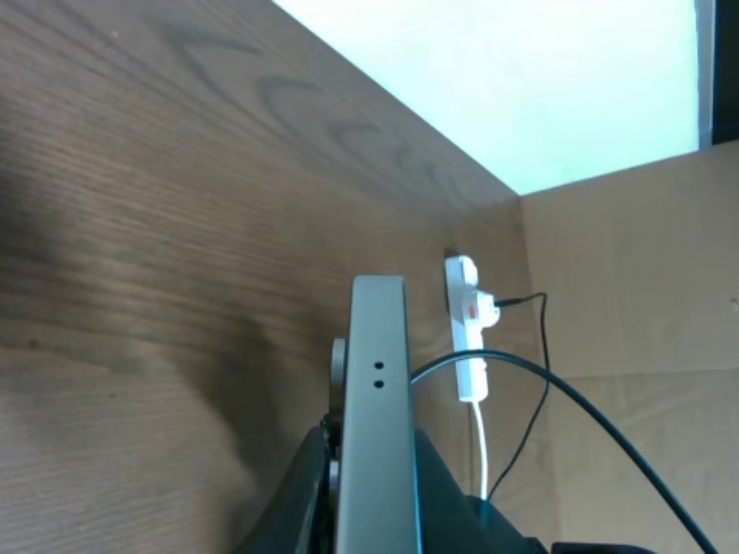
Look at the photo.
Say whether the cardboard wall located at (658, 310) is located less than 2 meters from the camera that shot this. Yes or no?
yes

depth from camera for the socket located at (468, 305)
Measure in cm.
approximately 68 centimeters

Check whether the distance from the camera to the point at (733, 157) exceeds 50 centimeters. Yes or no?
yes

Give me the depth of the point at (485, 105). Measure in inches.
approximately 29 inches

